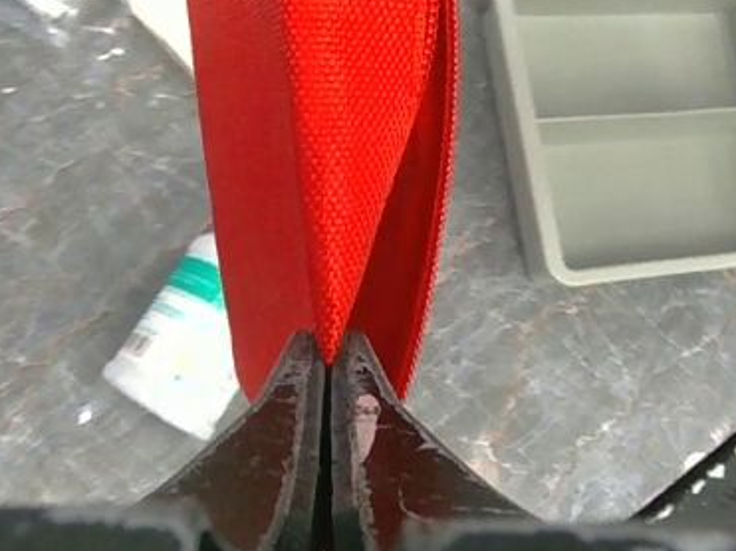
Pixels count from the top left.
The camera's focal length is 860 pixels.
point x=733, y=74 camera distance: 44.0cm
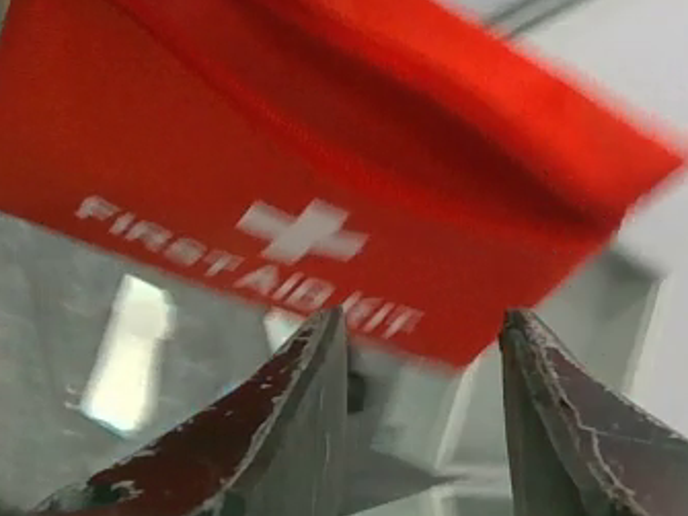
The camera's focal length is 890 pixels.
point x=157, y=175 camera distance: 26.3cm
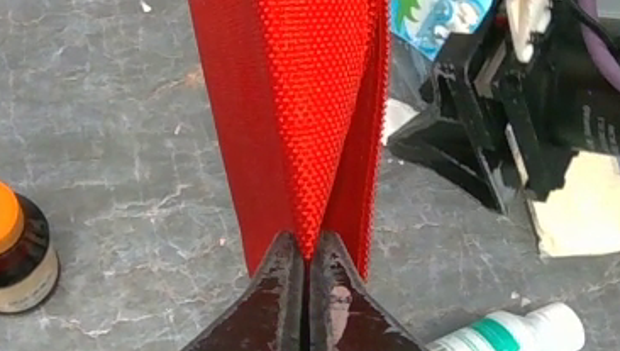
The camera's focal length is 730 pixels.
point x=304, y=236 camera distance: 12.6cm
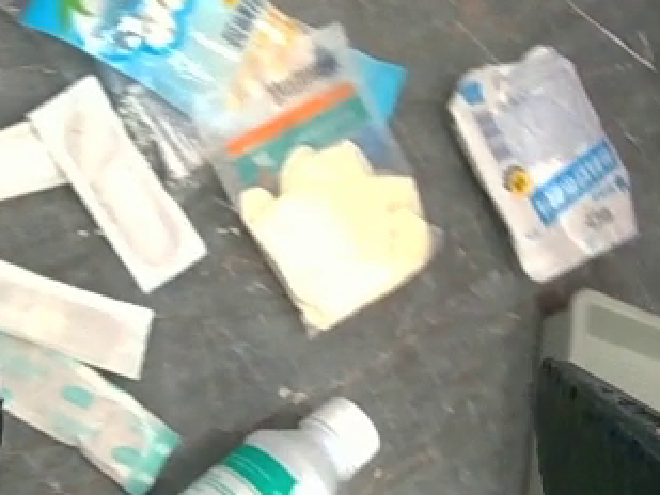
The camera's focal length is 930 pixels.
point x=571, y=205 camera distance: 48.4cm
